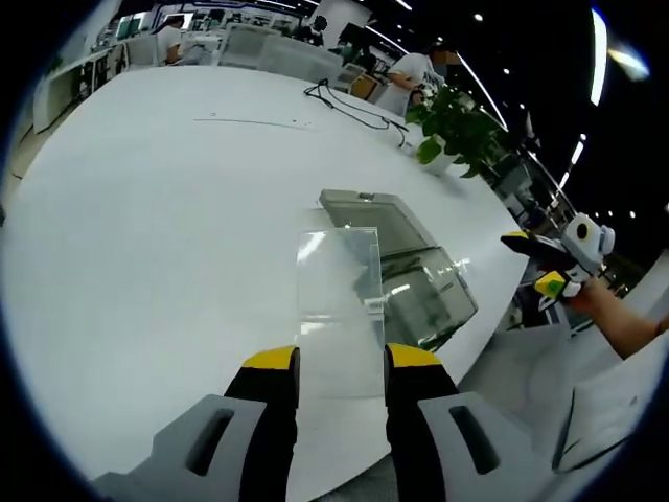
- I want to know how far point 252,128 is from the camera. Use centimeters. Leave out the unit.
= 36.1
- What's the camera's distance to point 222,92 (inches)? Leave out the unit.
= 16.4
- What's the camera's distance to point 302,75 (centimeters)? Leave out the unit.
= 85.5
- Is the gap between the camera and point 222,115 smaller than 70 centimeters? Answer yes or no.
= Yes.
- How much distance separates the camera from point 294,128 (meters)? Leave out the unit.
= 0.432
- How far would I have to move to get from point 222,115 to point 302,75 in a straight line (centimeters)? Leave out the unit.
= 79.6
